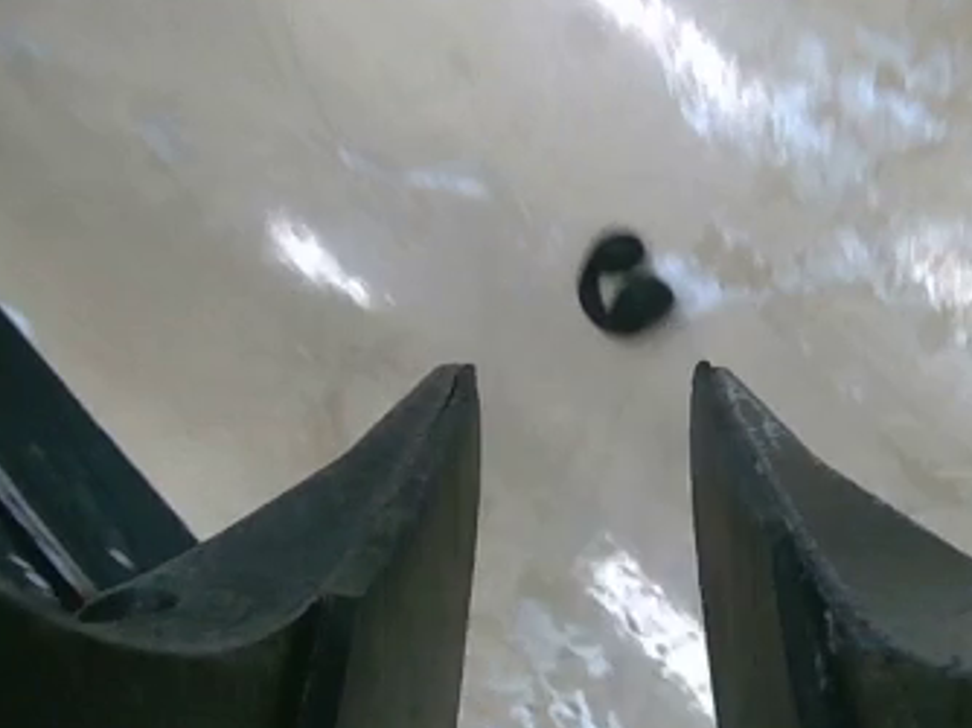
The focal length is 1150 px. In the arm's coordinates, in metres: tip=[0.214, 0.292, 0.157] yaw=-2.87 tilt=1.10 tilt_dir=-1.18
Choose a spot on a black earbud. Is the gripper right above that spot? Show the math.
Black earbud: pixel (638, 307)
Spot straight below the gripper: (721, 442)
Offset right in the picture ≈ -0.018 m
Offset up in the picture ≈ 0.032 m
Picture right, in the arm's axes = (cos(yaw), sin(yaw)) = (cos(-2.87), sin(-2.87)) = (-0.963, -0.268)
Picture up, in the arm's axes = (-sin(yaw), cos(yaw)) = (0.268, -0.963)
Move = offset right × picture right + offset up × picture up = -0.018 × (-0.963, -0.268) + 0.032 × (0.268, -0.963) = (0.026, -0.026) m
New position = tip + move = (0.214, 0.292) + (0.026, -0.026) = (0.240, 0.266) m
Distance to move = √(0.026² + (-0.026)²) = 0.037 m
Lined up (within 0.02 m)? 0.037 ≥ 0.02, so no
